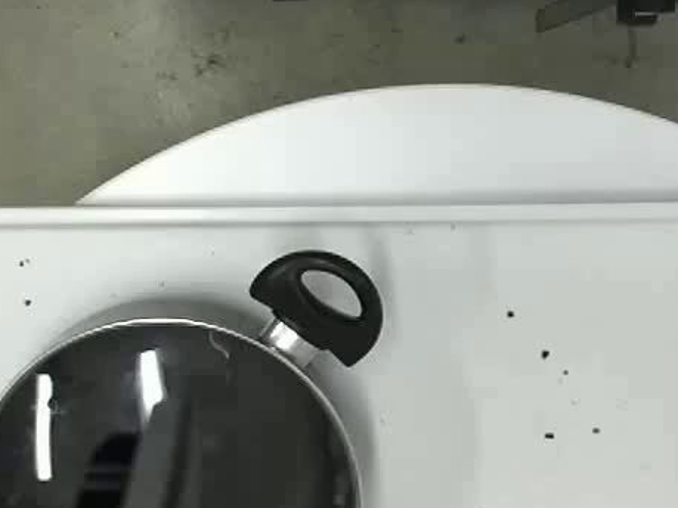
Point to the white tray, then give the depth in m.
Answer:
[653, 361], 0.740 m

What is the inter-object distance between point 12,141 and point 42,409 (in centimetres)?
87.9

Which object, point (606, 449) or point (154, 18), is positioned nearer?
point (606, 449)

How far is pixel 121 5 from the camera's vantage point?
1.483 meters

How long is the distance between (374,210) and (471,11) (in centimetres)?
82.6

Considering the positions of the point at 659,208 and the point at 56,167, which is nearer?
the point at 659,208

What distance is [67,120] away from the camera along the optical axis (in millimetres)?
1502

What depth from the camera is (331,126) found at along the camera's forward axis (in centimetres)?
73.1

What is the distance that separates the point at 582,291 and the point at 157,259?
28.9 centimetres

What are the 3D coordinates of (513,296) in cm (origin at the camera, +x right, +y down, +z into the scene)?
(11.6, 2.9, 73.3)

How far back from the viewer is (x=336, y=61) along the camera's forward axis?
1487mm

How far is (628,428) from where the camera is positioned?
74.5 cm

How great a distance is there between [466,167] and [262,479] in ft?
0.809

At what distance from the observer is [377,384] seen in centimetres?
73.8

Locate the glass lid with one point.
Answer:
(259, 454)

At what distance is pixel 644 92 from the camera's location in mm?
1486

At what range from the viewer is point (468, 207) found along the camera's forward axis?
717mm

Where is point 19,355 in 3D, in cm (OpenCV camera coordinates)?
(-22.7, 7.2, 75.8)

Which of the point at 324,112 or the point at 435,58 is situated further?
the point at 435,58
